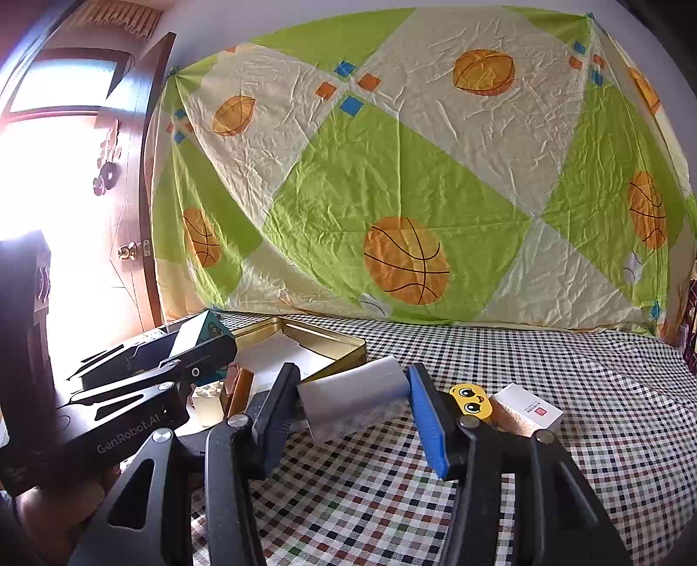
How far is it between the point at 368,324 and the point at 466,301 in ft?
0.645

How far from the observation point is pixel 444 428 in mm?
72

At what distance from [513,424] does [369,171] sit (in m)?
0.441

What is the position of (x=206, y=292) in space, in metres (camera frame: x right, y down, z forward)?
(-0.393, -0.019, 0.651)

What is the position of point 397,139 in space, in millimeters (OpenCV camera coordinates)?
(82, -286, 410)

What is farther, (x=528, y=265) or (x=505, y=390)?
(x=528, y=265)

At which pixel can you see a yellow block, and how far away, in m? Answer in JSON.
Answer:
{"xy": [473, 403], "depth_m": 0.224}

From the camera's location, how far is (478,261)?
42.2 cm

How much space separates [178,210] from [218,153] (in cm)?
21.5

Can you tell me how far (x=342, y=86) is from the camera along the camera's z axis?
408mm

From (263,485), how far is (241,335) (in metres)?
0.270

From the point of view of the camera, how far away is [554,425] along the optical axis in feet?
0.590

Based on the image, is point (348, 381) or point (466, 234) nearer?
point (348, 381)

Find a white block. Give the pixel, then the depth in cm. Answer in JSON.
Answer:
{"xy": [353, 392], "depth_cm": 10.6}

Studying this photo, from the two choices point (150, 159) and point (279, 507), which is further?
point (150, 159)

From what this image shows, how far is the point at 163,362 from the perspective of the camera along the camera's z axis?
0.114 m

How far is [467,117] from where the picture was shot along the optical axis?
0.360m

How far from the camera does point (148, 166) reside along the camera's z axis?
59.3cm

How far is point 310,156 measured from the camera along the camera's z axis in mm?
466
